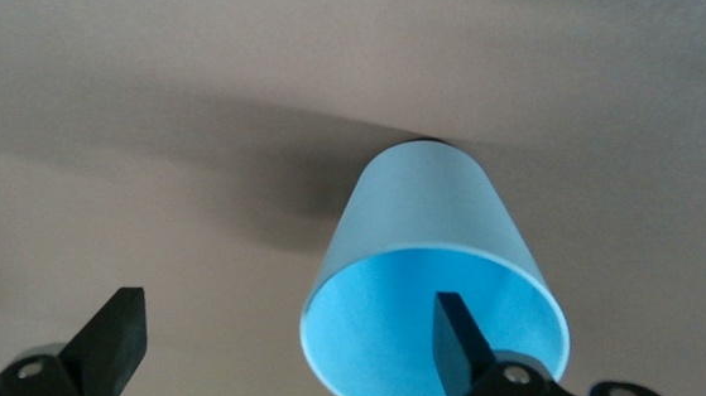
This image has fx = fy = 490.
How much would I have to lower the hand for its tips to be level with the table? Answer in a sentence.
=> The drop is 7.0 centimetres.
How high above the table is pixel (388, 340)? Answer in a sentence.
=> Its height is 5.7 centimetres.
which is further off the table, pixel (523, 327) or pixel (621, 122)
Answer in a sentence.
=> It's pixel (523, 327).
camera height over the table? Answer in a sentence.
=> The camera is at 18.7 centimetres.
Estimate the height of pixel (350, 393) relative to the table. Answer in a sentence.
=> Its height is 8.3 centimetres.
